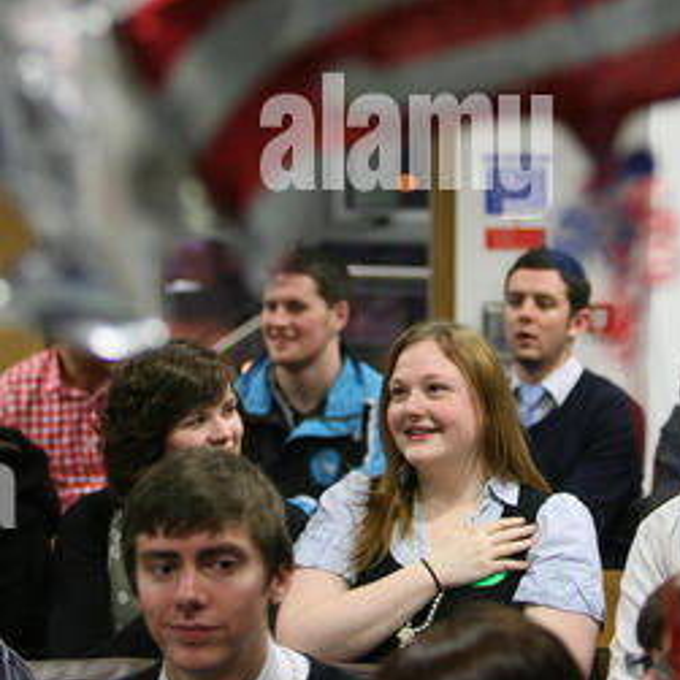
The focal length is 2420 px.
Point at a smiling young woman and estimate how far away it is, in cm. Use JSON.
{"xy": [442, 518], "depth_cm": 363.9}
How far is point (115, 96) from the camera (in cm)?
226.7
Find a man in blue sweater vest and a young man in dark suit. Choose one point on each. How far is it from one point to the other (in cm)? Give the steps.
Man in blue sweater vest: at (572, 396), depth ≈ 415.6 cm
Young man in dark suit: at (207, 629), depth ≈ 302.3 cm
Gap in the image plane ≈ 56.8 cm
Depth gap = 415.6 - 302.3 = 113.3 cm
Straight-line distance = √(gap in the image plane² + depth gap²) = √(56.8² + 113.3²) = 126.7 cm
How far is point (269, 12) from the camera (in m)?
2.281
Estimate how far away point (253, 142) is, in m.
2.304
